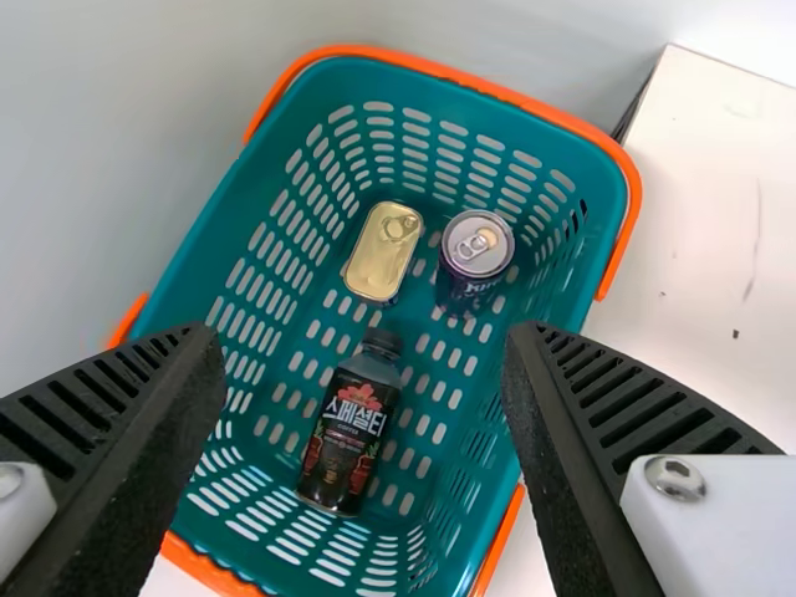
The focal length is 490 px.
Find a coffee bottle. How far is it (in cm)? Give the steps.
Location: (351, 429)
Edge pixels: (322, 508), (385, 331)
Size in the image = √((385 − 322)² + (508 − 331)²) = 188 px
Actual size ≈ 16.0 cm
Depth = focal length × actual size / size in the image = 490 × 16.0 / 188 = 41.7 cm
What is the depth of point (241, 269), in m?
0.39
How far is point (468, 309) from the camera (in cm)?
45.7
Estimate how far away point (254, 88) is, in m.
0.46
